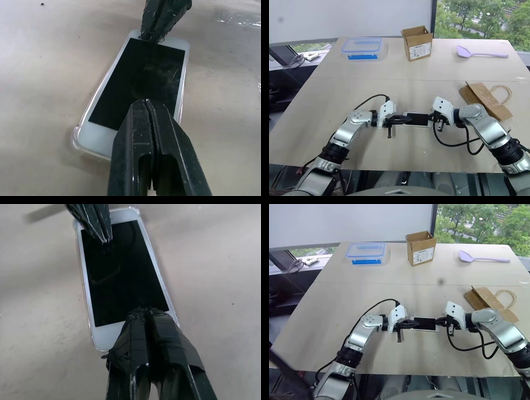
Straight-line distance, the point at [12, 155] to the flat white smartphone at pixel [139, 87]?
0.088 metres
How far away from the viewer does the flat white smartphone at pixel [139, 87] sit?
0.119 metres
At what distance from the camera does the point at [245, 37] appear?
0.172 metres
In terms of distance from the camera, does the point at [136, 105] exceed the point at [234, 62]? Write 1 for yes and 0 for no.
0
Which is the more distant of the point at [131, 64] and the point at [240, 132]?
the point at [131, 64]
Find the depth of the point at [144, 79].
0.124 metres
For this image, determine the depth of the point at [12, 155].
0.088 metres
Estimate the true distance between the point at [234, 62] and the point at [245, 37].
0.051 metres
